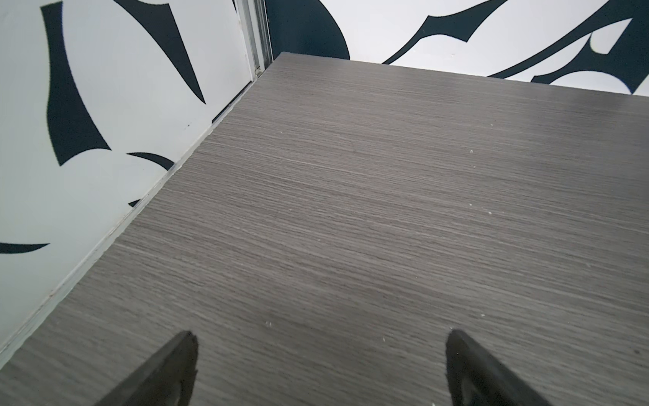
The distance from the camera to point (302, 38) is 47.1 cm.
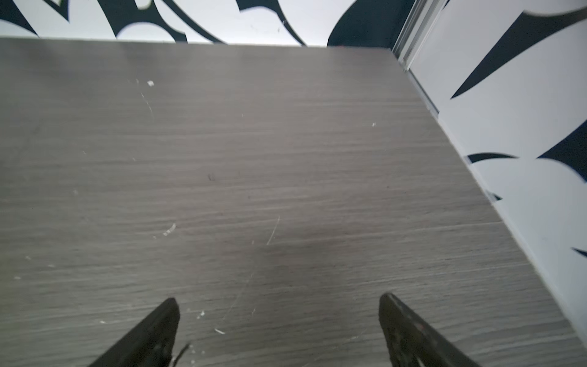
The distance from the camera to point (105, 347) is 14.6 cm.
